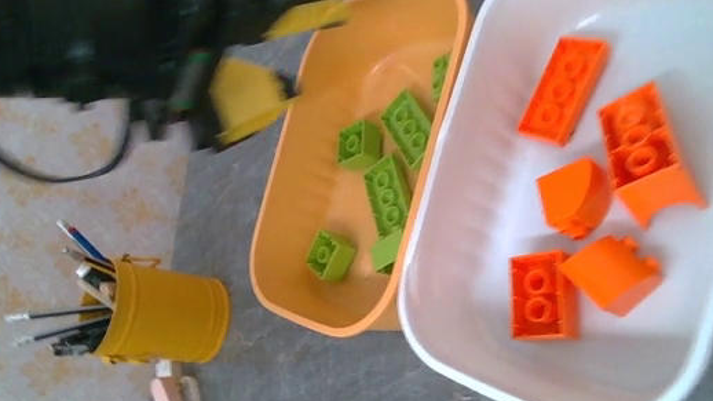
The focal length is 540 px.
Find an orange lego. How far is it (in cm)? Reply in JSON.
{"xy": [578, 59], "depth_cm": 31.9}
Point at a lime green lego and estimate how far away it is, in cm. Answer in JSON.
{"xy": [331, 254], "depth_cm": 42.9}
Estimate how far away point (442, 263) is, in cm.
32.8
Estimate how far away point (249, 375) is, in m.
0.510
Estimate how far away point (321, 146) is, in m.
0.451
